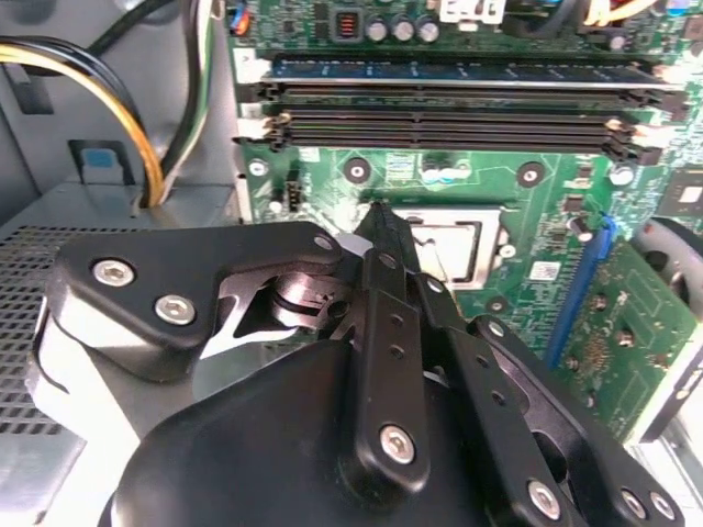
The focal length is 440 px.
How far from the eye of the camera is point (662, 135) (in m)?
0.16

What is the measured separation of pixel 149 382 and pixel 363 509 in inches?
1.57

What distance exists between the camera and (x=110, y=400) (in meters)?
0.07

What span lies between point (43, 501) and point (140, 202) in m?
0.12

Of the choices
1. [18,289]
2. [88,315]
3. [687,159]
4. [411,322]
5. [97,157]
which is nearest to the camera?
[88,315]

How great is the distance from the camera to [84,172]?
0.672 feet

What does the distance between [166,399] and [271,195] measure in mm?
135

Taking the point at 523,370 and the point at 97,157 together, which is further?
the point at 97,157

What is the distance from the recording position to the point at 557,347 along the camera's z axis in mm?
234

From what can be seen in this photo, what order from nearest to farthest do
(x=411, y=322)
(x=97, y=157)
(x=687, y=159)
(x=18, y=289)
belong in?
(x=411, y=322) → (x=18, y=289) → (x=687, y=159) → (x=97, y=157)

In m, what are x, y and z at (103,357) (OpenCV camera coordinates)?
(-0.040, 0.016, 0.071)

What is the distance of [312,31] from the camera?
15.9cm

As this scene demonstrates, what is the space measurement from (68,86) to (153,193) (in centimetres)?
6.0

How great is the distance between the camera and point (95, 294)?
68mm

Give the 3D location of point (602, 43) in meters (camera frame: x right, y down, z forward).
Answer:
(0.088, -0.075, 0.149)

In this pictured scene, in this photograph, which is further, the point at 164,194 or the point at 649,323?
the point at 164,194

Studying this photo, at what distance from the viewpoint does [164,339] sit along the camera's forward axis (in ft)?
0.22

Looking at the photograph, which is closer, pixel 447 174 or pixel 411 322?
pixel 411 322

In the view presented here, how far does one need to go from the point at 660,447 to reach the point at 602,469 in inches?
9.24

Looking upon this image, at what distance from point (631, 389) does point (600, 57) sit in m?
0.13

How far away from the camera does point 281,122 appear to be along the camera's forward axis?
0.17 metres

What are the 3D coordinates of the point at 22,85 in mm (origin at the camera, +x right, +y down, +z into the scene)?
(-140, -75, 183)

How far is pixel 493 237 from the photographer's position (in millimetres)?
203
